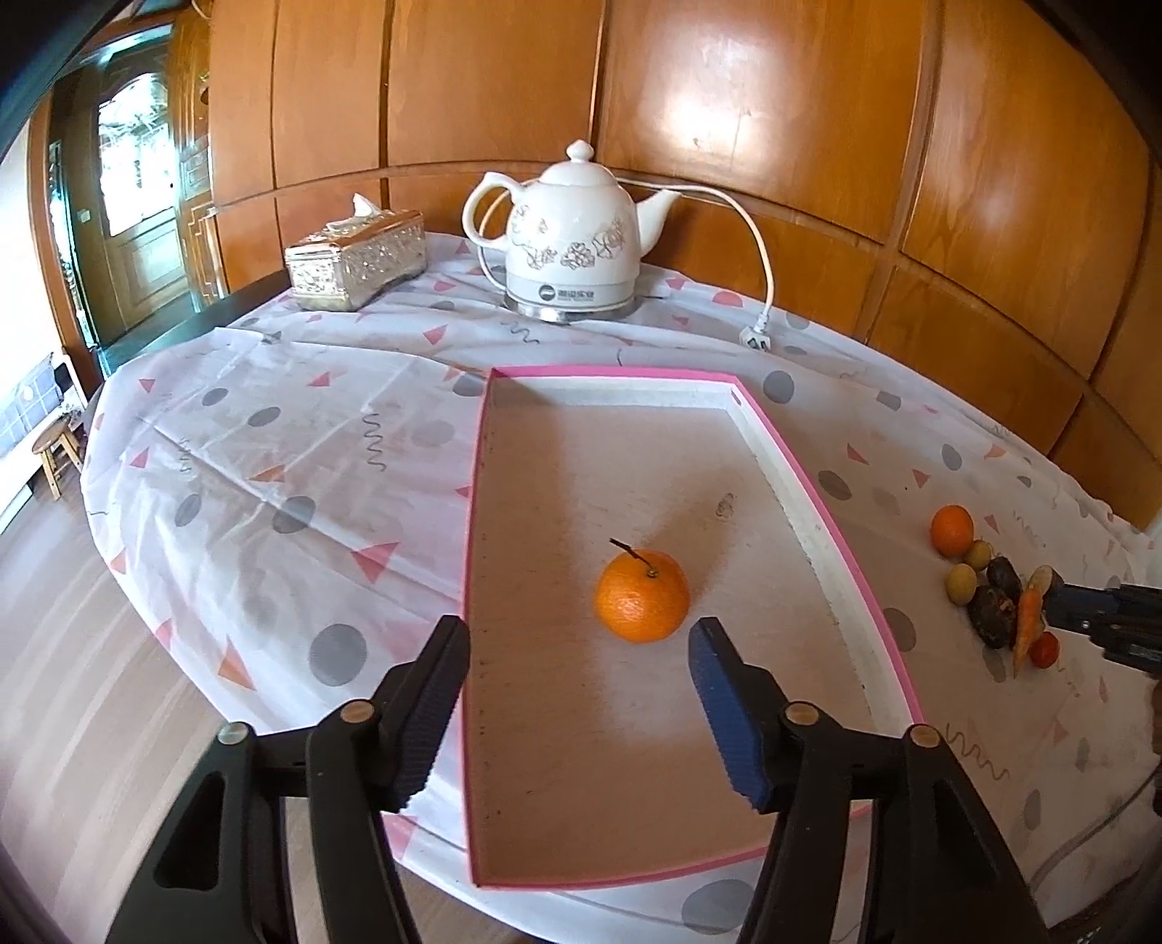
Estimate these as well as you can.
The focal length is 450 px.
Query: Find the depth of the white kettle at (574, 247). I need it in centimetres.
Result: Somewhere near 38.1 centimetres.
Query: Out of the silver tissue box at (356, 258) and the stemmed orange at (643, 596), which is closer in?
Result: I'd say the stemmed orange.
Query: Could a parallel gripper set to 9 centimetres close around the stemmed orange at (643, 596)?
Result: Yes
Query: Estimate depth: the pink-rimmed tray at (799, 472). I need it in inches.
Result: Looks like 9.7 inches.
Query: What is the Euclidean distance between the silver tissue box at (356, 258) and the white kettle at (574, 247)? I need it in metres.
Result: About 0.268 metres, straight-line.
